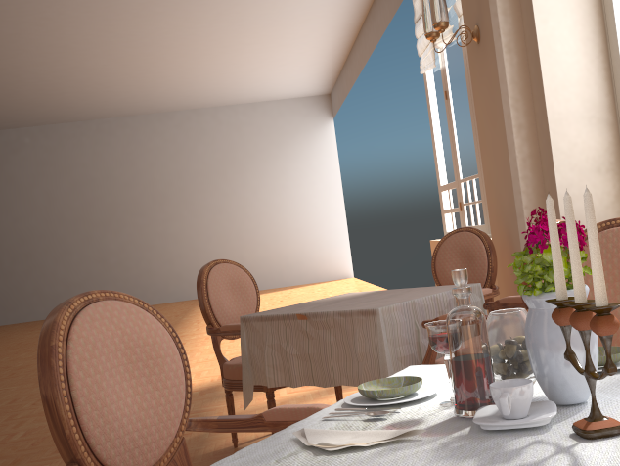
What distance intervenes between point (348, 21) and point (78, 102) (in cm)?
618

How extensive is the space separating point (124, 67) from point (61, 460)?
396 inches

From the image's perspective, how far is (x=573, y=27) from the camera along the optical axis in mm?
4149

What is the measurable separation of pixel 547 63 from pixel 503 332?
304cm

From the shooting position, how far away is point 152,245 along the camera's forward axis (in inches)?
728

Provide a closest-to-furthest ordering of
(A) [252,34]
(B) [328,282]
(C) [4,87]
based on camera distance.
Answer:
(A) [252,34] < (C) [4,87] < (B) [328,282]

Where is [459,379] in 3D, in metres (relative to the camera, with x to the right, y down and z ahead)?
(0.23, 0.22, 1.31)

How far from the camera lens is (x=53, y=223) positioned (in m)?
18.4

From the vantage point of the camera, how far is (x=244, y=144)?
1863cm

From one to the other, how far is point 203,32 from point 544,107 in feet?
28.6

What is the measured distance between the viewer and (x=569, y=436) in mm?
1132

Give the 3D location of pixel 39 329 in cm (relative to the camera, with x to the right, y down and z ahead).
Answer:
(-469, 167, 1545)

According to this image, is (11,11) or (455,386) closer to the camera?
(455,386)

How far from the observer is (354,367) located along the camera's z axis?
11.3 ft

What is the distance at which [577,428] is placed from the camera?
3.67 ft

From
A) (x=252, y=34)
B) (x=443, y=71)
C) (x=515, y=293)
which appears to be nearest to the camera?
(x=515, y=293)

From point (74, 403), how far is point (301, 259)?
16997 mm

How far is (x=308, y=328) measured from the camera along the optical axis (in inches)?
141

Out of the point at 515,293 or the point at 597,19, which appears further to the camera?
the point at 515,293

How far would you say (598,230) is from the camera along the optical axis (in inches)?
86.3

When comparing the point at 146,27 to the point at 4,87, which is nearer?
the point at 146,27

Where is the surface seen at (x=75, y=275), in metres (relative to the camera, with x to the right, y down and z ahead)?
(-4.85, 0.88, 18.40)

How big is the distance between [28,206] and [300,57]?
7.21 meters
